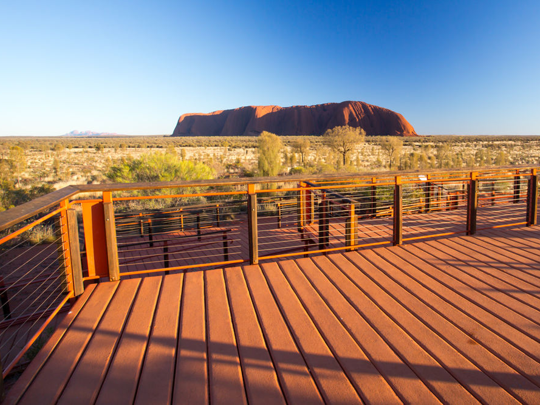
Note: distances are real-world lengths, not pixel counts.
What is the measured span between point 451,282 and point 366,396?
1.75 meters

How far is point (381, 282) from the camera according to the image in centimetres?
282

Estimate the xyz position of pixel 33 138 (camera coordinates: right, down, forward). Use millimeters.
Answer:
(-59669, -16263, 80641)

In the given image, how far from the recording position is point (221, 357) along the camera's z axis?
6.01 ft

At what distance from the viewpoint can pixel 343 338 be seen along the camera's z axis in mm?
1994

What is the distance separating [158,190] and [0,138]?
80.5 m

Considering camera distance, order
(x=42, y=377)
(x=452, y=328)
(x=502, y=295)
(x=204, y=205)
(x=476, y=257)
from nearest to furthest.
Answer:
1. (x=42, y=377)
2. (x=452, y=328)
3. (x=502, y=295)
4. (x=476, y=257)
5. (x=204, y=205)

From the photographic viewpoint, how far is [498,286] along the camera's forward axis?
8.67 ft

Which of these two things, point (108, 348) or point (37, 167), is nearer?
point (108, 348)

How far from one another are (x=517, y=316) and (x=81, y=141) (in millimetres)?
61474

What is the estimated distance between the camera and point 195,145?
42208 mm

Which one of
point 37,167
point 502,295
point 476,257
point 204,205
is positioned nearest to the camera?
point 502,295

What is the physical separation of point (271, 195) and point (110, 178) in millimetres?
7232

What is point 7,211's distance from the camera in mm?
1758

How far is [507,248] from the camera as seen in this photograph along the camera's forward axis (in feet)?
11.7

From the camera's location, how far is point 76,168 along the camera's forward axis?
21.7 meters

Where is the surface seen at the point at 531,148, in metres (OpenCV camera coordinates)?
(30.81, -6.37, 35.41)

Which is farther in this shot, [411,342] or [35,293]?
[35,293]

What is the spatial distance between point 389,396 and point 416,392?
144 millimetres

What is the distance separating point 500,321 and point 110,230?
319 centimetres

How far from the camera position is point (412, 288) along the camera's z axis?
8.80 ft

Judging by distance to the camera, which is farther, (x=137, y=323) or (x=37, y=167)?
(x=37, y=167)

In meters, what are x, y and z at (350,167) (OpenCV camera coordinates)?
(5.05, -2.16, 19.17)
